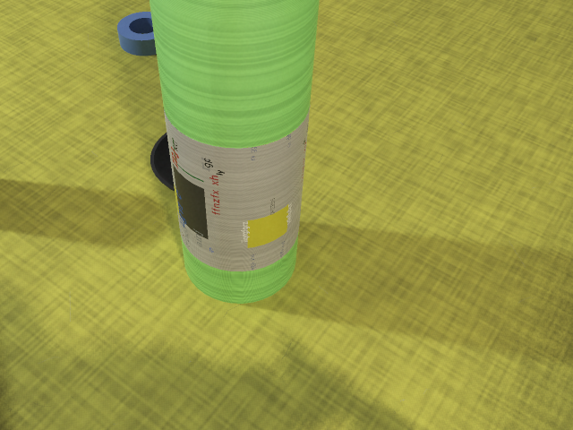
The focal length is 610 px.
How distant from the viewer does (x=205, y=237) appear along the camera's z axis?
1.333 feet

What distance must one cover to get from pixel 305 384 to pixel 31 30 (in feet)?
1.690

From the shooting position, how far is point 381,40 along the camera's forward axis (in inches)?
27.46

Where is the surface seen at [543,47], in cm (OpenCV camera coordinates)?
(29.0, -18.8, 70.1)

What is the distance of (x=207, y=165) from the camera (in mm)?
354

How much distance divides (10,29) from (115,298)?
399mm

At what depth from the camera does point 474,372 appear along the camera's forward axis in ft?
1.403

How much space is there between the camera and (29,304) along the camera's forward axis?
1.468 feet

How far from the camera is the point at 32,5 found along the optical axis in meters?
0.718

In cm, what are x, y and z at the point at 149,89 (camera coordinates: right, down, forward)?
(-13.9, -12.8, 62.2)

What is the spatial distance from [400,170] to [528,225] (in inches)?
4.62

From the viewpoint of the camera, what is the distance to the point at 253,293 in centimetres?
44.9

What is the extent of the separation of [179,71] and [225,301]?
0.198 m

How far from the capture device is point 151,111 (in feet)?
1.964

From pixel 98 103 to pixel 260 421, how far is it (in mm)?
361

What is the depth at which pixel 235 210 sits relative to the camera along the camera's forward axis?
37.9cm

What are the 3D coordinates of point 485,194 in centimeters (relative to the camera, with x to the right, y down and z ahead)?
(17.4, -1.8, 54.2)
